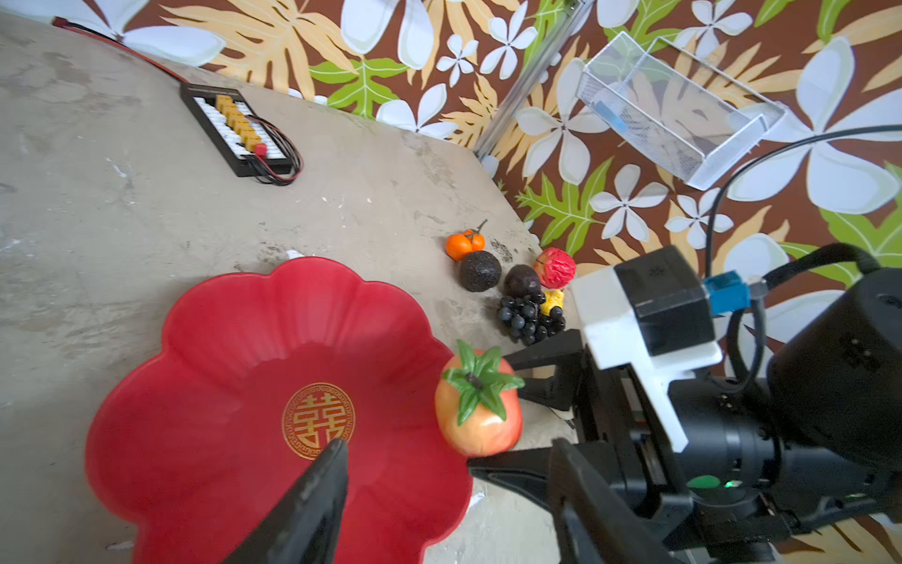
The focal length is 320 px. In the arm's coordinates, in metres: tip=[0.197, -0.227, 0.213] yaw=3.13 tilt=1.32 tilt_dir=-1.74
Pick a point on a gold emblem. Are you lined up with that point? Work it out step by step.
Gold emblem: at (318, 419)
Spot straight below the gripper: (283, 560)
Error right in the picture: about -0.002 m
Error up in the picture: about 0.087 m
Picture right, in the arm's axes = (cos(yaw), sin(yaw)) = (cos(3.13), sin(3.13)) = (-1.000, 0.012)
Picture up, in the arm's axes = (-sin(yaw), cos(yaw)) = (-0.012, -1.000)
Move = error right * picture right + error up * picture up = -0.002 * (-1.000, 0.012) + 0.087 * (-0.012, -1.000) = (0.001, -0.087) m
New position = tip + move = (0.197, -0.227) + (0.001, -0.087) = (0.198, -0.314) m
Length of the move = sqrt(0.001^2 + (-0.087)^2) = 0.087 m
Lined up (within 0.02 m)? 0.087 >= 0.02, so no
